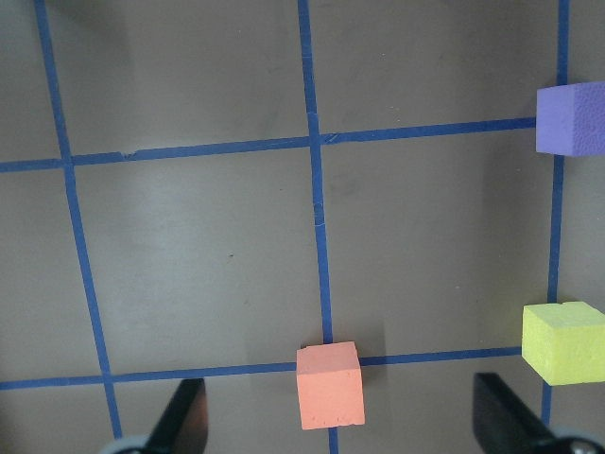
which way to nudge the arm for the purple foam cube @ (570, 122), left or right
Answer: Right.
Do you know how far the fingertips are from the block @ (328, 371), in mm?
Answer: 267mm.
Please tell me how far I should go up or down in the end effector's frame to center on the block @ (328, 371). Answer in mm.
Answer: Down by 102mm.
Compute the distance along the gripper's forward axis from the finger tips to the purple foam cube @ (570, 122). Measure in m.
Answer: 0.219m.
